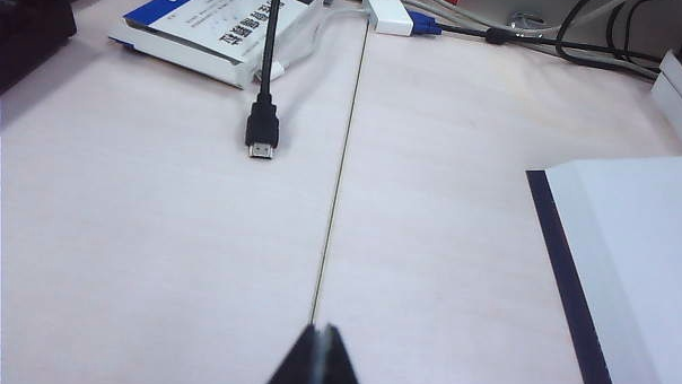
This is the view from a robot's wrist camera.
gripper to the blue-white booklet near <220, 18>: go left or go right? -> I'm going with left.
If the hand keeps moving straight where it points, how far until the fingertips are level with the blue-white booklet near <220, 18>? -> Still 32.8cm.
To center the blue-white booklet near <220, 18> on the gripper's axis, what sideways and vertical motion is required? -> Move 11.1cm left and 3.3cm down.
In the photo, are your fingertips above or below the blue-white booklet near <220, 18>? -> The fingertips appear below the blue-white booklet near <220, 18> in the photo.
